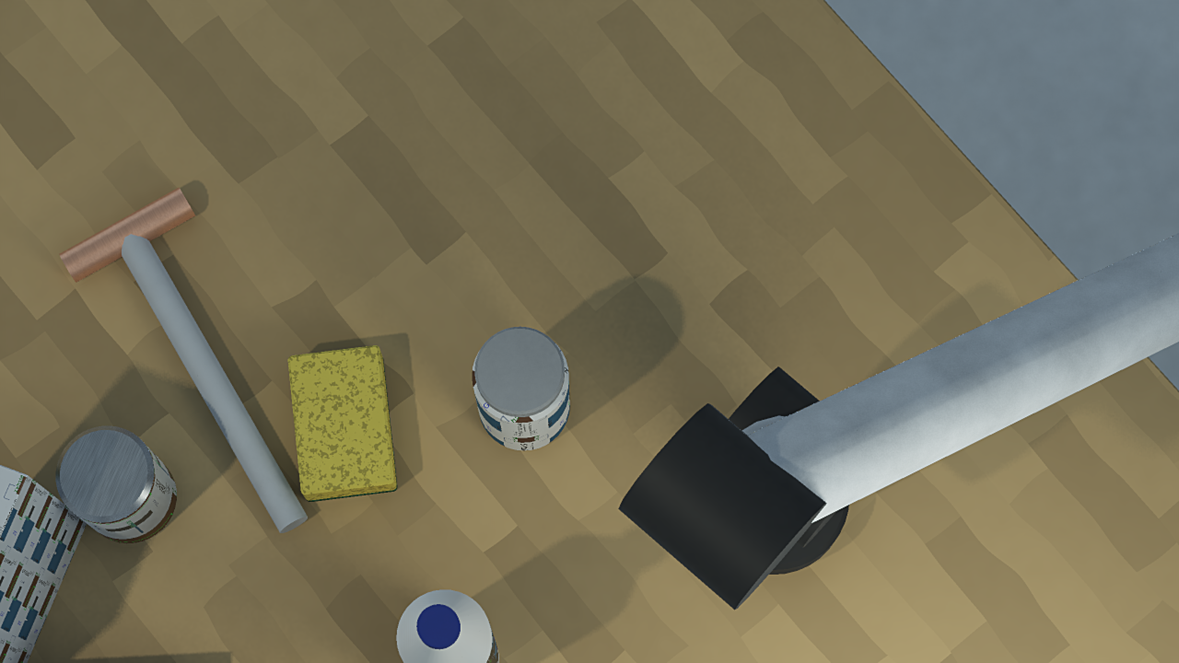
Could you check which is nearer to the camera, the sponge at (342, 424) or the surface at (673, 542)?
the surface at (673, 542)

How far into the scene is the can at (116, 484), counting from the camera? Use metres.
The camera is 1.78 m from the can at (116, 484).

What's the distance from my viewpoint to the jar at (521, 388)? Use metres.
Its depth is about 1.77 m.

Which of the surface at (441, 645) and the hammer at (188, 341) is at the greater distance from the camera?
The hammer at (188, 341), I'd say.

